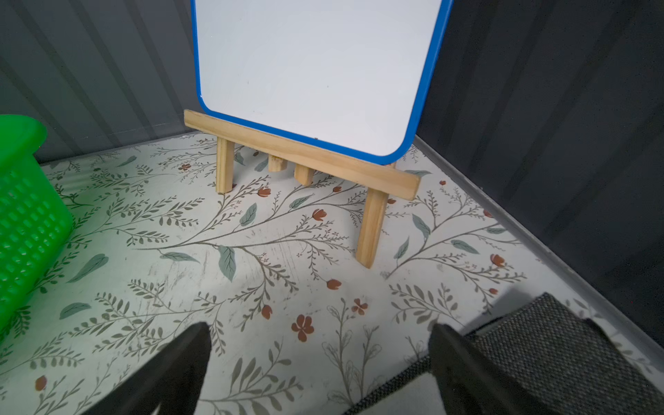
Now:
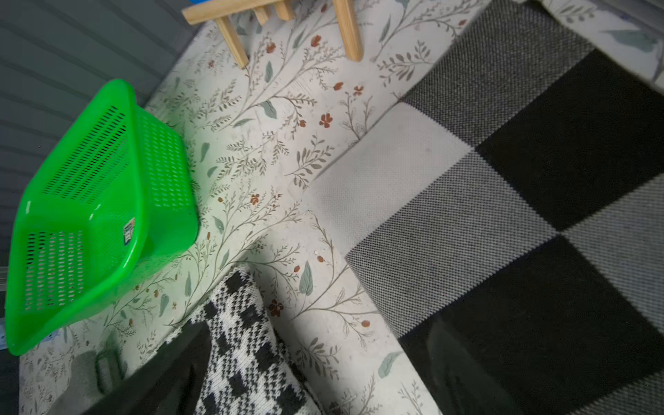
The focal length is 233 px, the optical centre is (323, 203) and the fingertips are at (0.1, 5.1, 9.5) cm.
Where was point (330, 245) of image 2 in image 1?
out of view
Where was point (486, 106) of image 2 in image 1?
out of view
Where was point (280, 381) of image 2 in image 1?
out of view
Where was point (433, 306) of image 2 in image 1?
out of view
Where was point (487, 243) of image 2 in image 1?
out of view
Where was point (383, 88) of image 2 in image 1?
[394, 323]
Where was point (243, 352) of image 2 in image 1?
out of view
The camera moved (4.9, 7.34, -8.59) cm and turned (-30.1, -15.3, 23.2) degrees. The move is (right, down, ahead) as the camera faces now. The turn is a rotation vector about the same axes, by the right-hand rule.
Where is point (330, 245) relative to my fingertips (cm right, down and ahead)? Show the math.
Same point in image 1: out of view, so can't triangulate
Depth by eye ≈ 25.6 cm
Right of the camera ≈ 0.8 cm
Down from the camera ≈ 4.2 cm
From the fingertips = (right, down, depth) - fingertips = (0.8, 4.2, 25.6) - (0.1, 5.1, 9.5) = (0.7, -0.9, 16.1) cm
If I closed now, would that point be between the fingertips? no
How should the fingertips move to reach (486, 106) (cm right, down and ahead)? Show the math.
Same point in image 1: out of view, so can't triangulate
Depth by eye ≈ 19.0 cm
Right of the camera ≈ 13.4 cm
Down from the camera ≈ -7.4 cm
From the fingertips = (right, down, depth) - fingertips = (13.4, -7.4, 19.0) - (0.1, 5.1, 9.5) = (13.3, -12.5, 9.5) cm
If I closed now, would that point be between the fingertips? no
